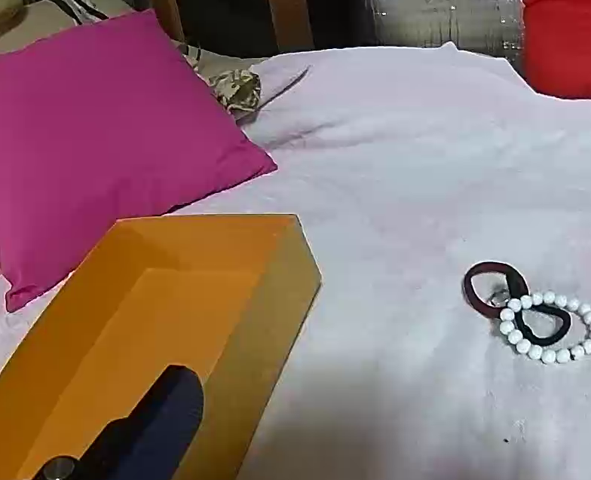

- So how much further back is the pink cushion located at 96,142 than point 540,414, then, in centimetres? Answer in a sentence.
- Taking point 540,414 as the reference, the pink cushion located at 96,142 is farther away by 30.5 cm.
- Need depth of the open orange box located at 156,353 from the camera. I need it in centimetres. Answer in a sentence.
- From the viewpoint of this photo, the open orange box located at 156,353 is 34.6 cm away.
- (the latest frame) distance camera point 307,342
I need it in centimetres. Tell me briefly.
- The depth of point 307,342 is 31.9 cm.
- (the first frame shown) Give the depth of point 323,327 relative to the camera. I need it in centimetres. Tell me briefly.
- Point 323,327 sits 32.9 cm from the camera.
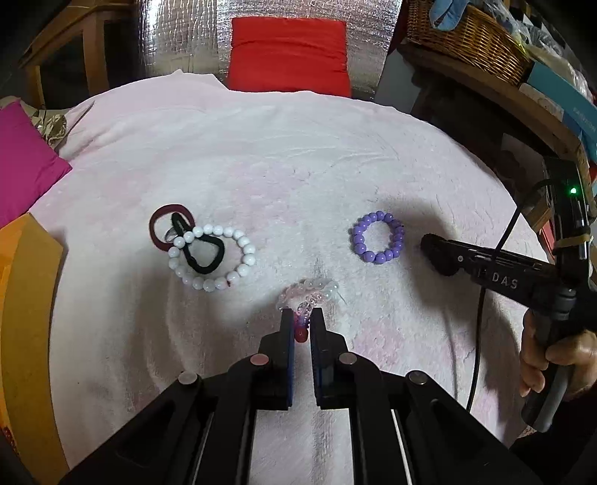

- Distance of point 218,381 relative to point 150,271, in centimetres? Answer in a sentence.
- The direct distance between point 150,271 and point 218,381 works out to 13.1 cm.
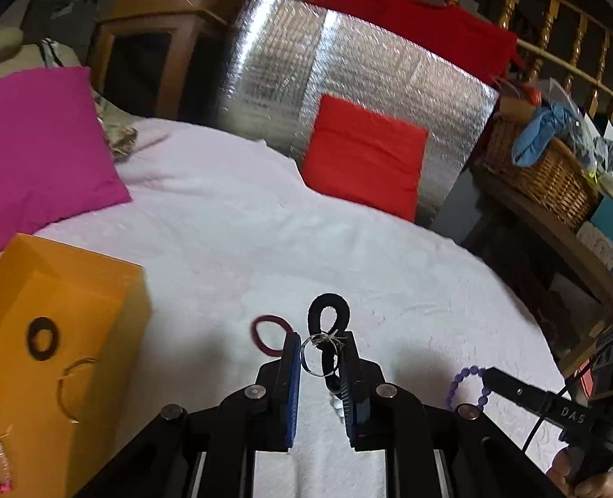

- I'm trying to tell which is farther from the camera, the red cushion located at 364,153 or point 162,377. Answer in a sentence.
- In terms of distance to the camera, between the red cushion located at 364,153 and point 162,377 the larger belongs to the red cushion located at 364,153.
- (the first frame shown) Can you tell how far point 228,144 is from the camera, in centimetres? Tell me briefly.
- The camera sees point 228,144 at a depth of 60.2 cm.
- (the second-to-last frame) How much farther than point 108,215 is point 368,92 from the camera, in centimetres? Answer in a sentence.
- From the viewpoint, point 368,92 is farther than point 108,215 by approximately 58.2 cm.
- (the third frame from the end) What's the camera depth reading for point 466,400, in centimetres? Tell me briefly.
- Point 466,400 lies at roughly 24.4 cm from the camera.
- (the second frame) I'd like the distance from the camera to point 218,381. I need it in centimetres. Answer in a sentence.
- From where the picture was taken, point 218,381 is about 6.9 cm away.
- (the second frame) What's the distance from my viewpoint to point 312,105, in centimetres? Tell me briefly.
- The depth of point 312,105 is 40.6 cm.
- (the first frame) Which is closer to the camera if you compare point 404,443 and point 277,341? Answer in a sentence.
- Of point 404,443 and point 277,341, the camera is closer to point 404,443.
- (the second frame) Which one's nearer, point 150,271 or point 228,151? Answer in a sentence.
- Of point 150,271 and point 228,151, the one in front from the camera's view is point 150,271.
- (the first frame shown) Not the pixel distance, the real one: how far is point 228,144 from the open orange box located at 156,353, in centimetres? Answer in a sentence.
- In the real scene, point 228,144 and the open orange box located at 156,353 are separated by 33.3 cm, point to point.
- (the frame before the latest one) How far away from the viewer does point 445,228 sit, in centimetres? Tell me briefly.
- Measured from the camera, point 445,228 is 22.6 cm away.
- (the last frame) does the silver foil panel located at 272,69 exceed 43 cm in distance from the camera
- Yes
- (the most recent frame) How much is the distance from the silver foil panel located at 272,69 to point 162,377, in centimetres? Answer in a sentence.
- A string stretched from the silver foil panel located at 272,69 to point 162,377 would measure 98.1 cm.
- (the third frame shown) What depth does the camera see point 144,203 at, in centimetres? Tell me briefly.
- The range from the camera to point 144,203 is 42.6 cm.
